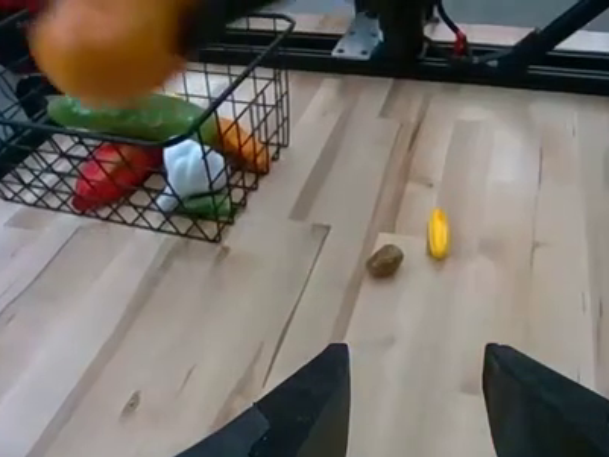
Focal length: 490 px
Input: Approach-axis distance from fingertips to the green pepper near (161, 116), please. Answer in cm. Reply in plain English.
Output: The forward distance from the fingertips along the approach axis to the green pepper near (161, 116) is 38.4cm.
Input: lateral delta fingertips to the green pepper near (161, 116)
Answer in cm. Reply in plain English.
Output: Centering the tool tip on the green pepper near (161, 116) calls for a sideways translation of 20.9cm left.
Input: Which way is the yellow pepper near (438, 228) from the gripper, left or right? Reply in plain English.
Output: The side of the gripper that the yellow pepper near (438, 228) is on is the right.
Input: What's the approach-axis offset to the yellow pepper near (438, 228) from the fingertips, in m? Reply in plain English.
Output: The axial distance from the jaws to the yellow pepper near (438, 228) is 0.311m.
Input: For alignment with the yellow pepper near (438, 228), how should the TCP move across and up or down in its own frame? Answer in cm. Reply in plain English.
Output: In the gripper's frame, pointing the fingers straight at the yellow pepper near (438, 228) calls for a shift of 4.4cm right and 4.8cm down.
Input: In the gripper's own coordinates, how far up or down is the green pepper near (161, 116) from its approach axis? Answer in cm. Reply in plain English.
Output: The up/down move of the end effector in its own frame that lines it up with the green pepper near (161, 116) is 4.1cm up.
